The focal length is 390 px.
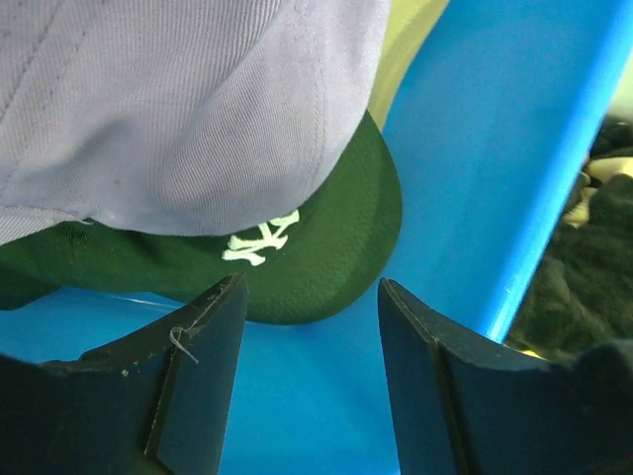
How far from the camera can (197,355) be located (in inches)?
3.50

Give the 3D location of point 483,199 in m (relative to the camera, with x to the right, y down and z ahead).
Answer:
(0.087, -0.021, 0.202)

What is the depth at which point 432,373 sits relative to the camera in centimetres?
8.1

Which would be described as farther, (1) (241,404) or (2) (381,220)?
(2) (381,220)

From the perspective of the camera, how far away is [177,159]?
108mm

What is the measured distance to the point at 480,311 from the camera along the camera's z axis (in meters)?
0.19

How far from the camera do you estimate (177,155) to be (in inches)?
4.24

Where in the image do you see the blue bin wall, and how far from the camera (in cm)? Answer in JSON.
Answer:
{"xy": [495, 148], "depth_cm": 20.2}

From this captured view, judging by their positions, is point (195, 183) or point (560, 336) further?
point (560, 336)

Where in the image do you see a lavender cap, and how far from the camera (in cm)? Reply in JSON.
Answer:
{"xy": [178, 98], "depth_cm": 9.8}

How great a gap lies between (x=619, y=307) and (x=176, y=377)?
1.119 feet

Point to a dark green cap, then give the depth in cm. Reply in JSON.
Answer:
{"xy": [325, 246], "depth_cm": 21.3}

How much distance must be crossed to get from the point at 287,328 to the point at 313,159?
0.15 m

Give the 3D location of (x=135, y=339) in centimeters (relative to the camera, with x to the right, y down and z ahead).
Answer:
(-4.0, 2.2, 8.4)

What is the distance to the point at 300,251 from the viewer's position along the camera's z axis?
0.20 meters

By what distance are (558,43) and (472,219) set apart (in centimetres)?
9.3

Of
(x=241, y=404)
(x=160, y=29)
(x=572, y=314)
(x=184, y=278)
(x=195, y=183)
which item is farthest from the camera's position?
(x=572, y=314)

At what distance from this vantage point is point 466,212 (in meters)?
0.21

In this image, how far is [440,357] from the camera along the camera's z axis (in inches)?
3.05

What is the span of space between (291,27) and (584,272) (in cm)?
32.2
